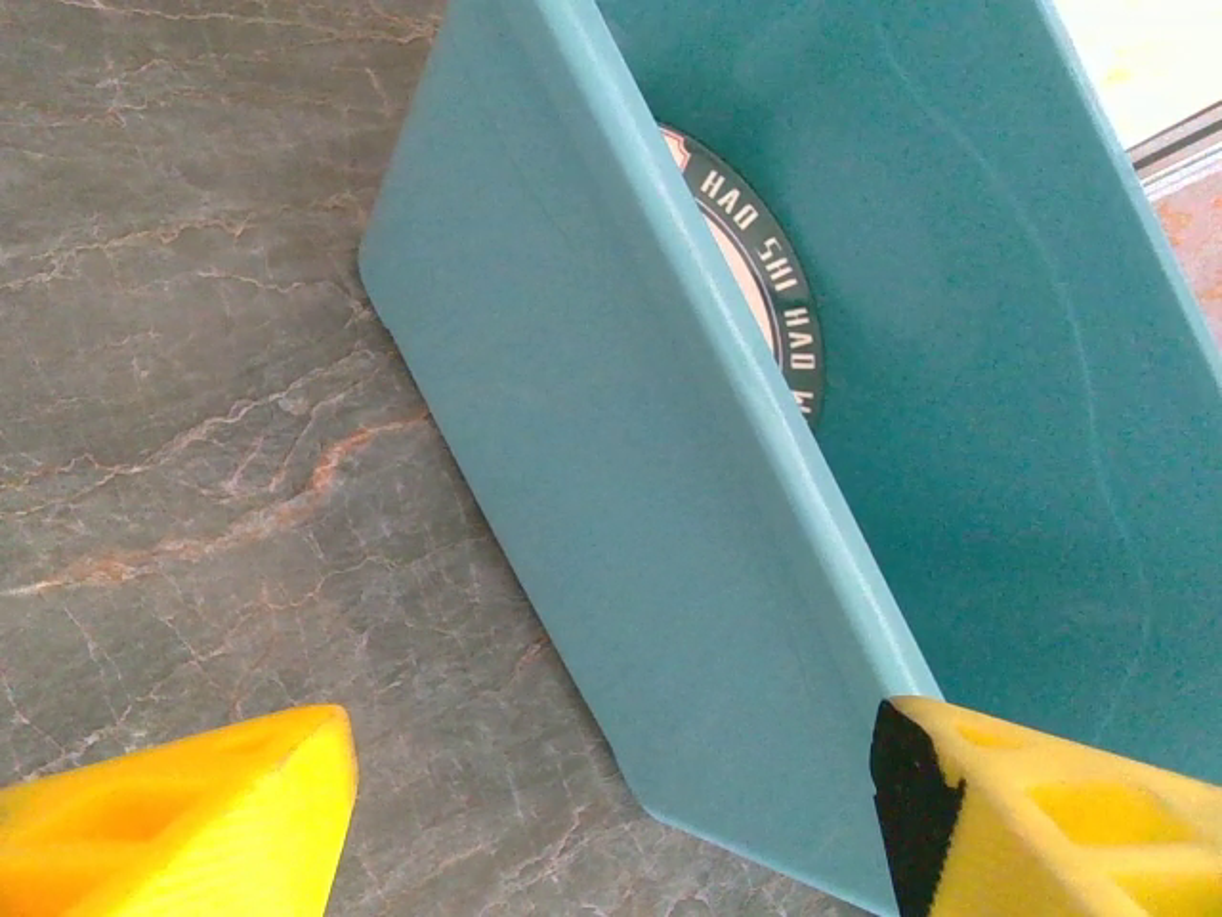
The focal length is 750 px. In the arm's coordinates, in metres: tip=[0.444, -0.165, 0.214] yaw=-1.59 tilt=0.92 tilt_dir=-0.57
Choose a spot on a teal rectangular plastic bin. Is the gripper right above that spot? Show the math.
Teal rectangular plastic bin: pixel (1007, 482)
Going straight down, the gripper lands at: (290, 708)
Gap right in the image ~ 0.268 m
Gap up in the image ~ 0.091 m
Image right, in the arm's axes = (cos(yaw), sin(yaw)) = (cos(-1.59), sin(-1.59)) = (-0.019, -1.000)
Image up, in the arm's axes = (-sin(yaw), cos(yaw)) = (1.000, -0.019)
Move = gap right * image right + gap up * image up = 0.268 * (-0.019, -1.000) + 0.091 * (1.000, -0.019) = (0.086, -0.270) m
Target = tip + move = (0.444, -0.165) + (0.086, -0.270) = (0.530, -0.435) m
Length of the move = sqrt(0.086**2 + (-0.270)**2) = 0.283 m
Lined up (within 0.02 m)? 0.283 >= 0.02, so no
